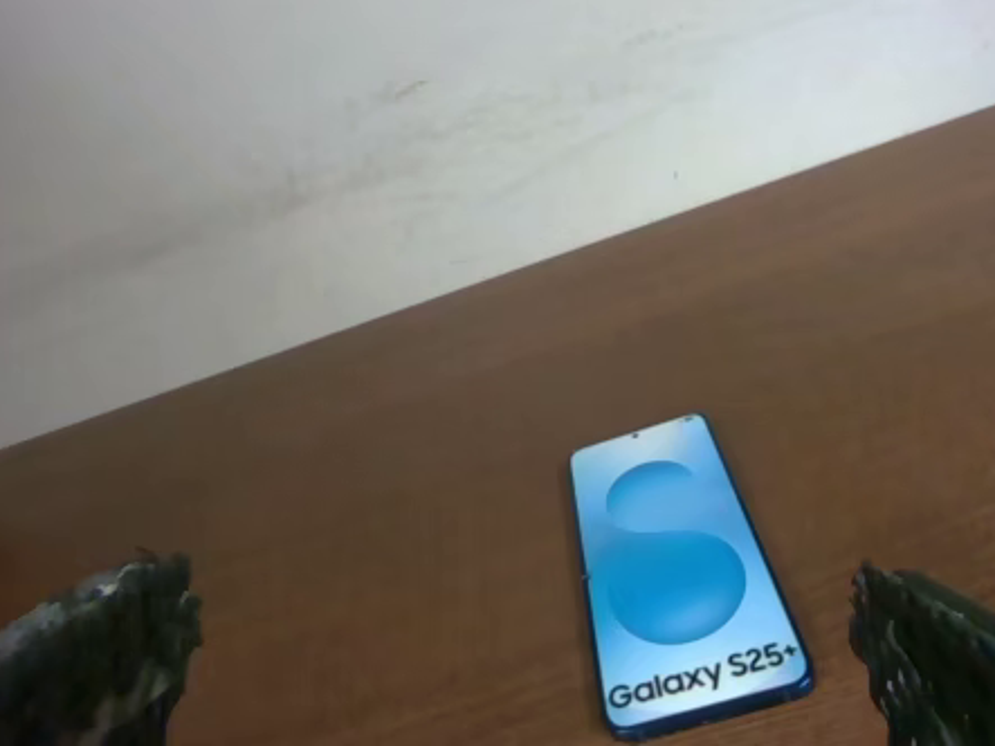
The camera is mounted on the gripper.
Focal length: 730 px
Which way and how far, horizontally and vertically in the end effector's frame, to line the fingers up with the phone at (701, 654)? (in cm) 6.0 to the right and 14.8 down
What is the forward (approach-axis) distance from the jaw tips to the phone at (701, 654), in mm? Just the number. 119
